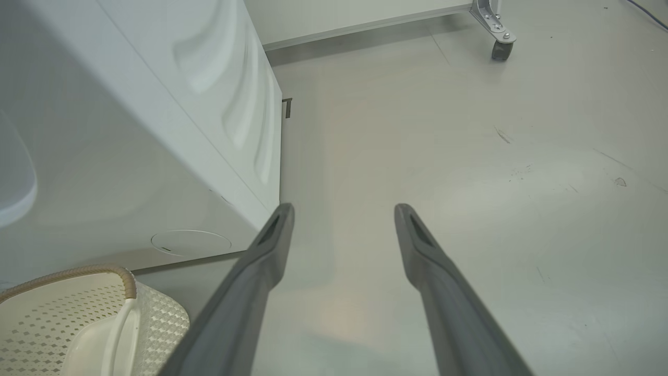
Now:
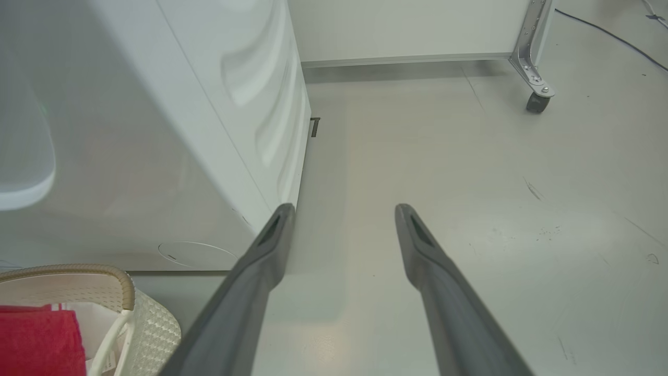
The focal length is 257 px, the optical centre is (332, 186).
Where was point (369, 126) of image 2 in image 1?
[341, 99]
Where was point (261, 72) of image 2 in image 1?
[218, 58]
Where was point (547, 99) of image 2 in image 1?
[510, 45]
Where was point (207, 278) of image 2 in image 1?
[205, 265]
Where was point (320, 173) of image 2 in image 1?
[299, 151]
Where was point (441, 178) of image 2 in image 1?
[415, 138]
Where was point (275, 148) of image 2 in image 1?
[246, 130]
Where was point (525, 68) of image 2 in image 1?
[485, 17]
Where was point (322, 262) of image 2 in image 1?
[311, 234]
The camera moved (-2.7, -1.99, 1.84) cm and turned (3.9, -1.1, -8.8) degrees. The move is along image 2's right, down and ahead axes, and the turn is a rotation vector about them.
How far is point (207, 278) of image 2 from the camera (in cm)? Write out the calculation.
Match in image 1: (205, 265)
Lens distortion: small
Corrected for the turn = (205, 265) rotated by (-3.9, 1.1, 8.8) degrees = (196, 263)
Disparity in y = 263 - 278 = -15 px
Pixels from centre = 263 - 186 = 77 px
Depth = (focal length × move down - pixels from centre × move ahead) / disparity = (257 × (-1.99) - 77 × 1.84) / (-15) = (-511.43 - 141.68) / (-15) = -653.11 / (-15) = 43.5 cm
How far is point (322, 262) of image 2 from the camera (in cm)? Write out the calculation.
Match in image 1: (311, 234)
Lens distortion: small
Corrected for the turn = (311, 234) rotated by (-3.9, 1.1, 8.8) degrees = (307, 249)
Disparity in x = 307 - 322 = -15 px
Pixels from centre = 307 - 332 = -25 px
Depth = (focal length × move right - pixels from centre × move ahead) / disparity = (257 × (-2.7) - (-25) × 1.84) / (-15) = (-693.9 - (-46)) / (-15) = -647.9 / (-15) = 43.2 cm
